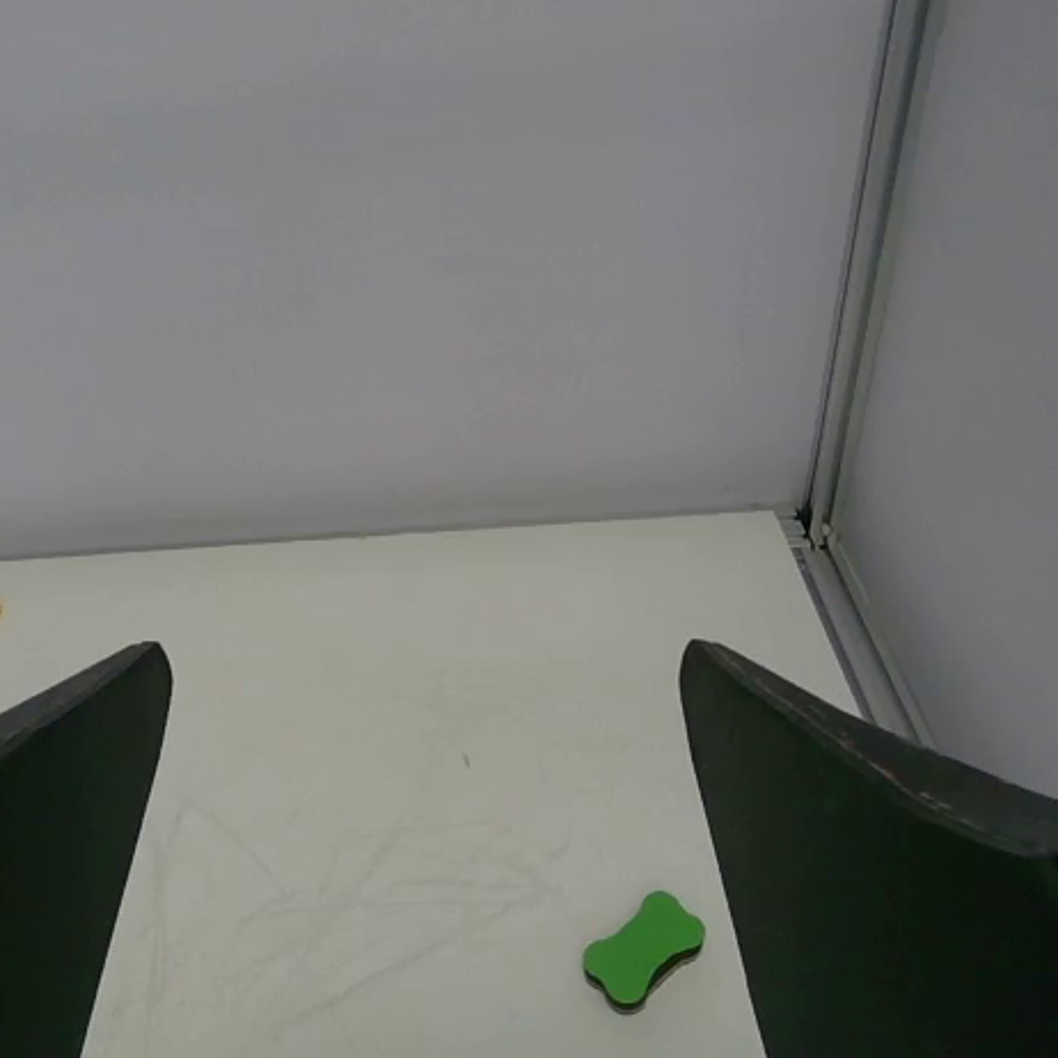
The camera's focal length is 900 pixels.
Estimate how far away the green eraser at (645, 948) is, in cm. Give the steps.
Actual span ≈ 7.1 cm
Edge pixels: (600, 991), (685, 910)
Apparent span = √((685 - 600)² + (991 - 910)²) = 117 px
Depth = focal length × actual span / apparent span = 900 × 7.1 / 117 = 54.6 cm
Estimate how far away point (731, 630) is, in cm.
74.3
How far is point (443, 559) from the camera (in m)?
0.863
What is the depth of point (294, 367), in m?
0.816
